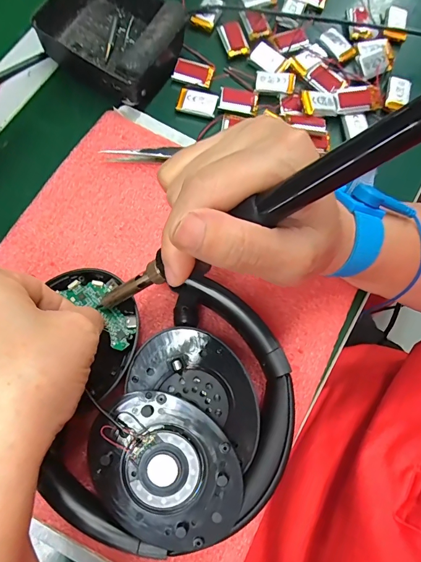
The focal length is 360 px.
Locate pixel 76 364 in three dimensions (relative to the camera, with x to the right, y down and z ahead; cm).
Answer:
(-5.4, 3.4, 14.3)

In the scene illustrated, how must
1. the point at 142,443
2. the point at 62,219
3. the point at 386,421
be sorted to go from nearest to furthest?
the point at 142,443, the point at 386,421, the point at 62,219

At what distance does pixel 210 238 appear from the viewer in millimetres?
135

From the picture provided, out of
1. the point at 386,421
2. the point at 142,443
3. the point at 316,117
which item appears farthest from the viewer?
the point at 316,117

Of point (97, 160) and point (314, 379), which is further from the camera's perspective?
point (97, 160)

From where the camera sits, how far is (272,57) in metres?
0.316

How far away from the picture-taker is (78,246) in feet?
0.822

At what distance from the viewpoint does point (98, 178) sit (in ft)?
0.878

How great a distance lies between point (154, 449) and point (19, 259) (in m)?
0.155

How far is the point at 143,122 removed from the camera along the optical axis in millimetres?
298

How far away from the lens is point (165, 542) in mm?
174

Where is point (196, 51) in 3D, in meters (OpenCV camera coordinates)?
(-0.012, -0.190, 0.321)

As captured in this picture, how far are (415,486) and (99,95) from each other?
0.336m

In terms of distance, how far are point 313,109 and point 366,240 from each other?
0.467ft

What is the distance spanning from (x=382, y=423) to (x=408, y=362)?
0.215 ft

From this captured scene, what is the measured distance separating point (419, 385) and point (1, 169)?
12.90 inches

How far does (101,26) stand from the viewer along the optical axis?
0.315 meters

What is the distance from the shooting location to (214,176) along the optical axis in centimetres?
14.5

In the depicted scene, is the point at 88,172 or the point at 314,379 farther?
the point at 88,172

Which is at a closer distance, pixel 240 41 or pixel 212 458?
pixel 212 458

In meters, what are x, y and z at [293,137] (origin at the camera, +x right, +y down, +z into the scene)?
(0.032, -0.055, 0.149)

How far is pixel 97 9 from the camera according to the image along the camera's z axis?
319 millimetres

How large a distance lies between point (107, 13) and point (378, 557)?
16.63 inches
